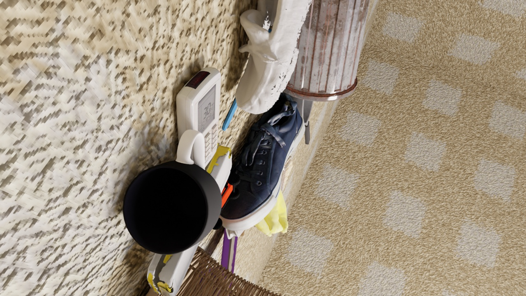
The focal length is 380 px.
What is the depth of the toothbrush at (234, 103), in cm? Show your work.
Edge pixels: (268, 29), (223, 130)
Physical size across the line of sight ≈ 16.4 cm
Apparent size = √((268 - 223)² + (130 - 29)²) = 111 px
Distance from the camera = focal length × physical size / apparent size = 380 × 16.4 / 111 = 56.1 cm
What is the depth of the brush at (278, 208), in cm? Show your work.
Edge pixels: (285, 166), (255, 227)
Physical size across the line of sight ≈ 16.2 cm
Apparent size = √((285 - 255)² + (227 - 166)²) = 68 px
Distance from the camera = focal length × physical size / apparent size = 380 × 16.2 / 68 = 90.5 cm
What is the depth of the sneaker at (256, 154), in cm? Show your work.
Edge pixels: (284, 94), (238, 231)
Physical size across the line of sight ≈ 25.8 cm
Apparent size = √((284 - 238)² + (231 - 94)²) = 145 px
Distance from the camera = focal length × physical size / apparent size = 380 × 25.8 / 145 = 67.6 cm
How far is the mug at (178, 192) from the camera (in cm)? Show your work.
Edge pixels: (124, 221), (204, 148)
Physical size across the line of sight ≈ 11.2 cm
Apparent size = √((204 - 124)² + (221 - 148)²) = 108 px
Distance from the camera = focal length × physical size / apparent size = 380 × 11.2 / 108 = 39.4 cm
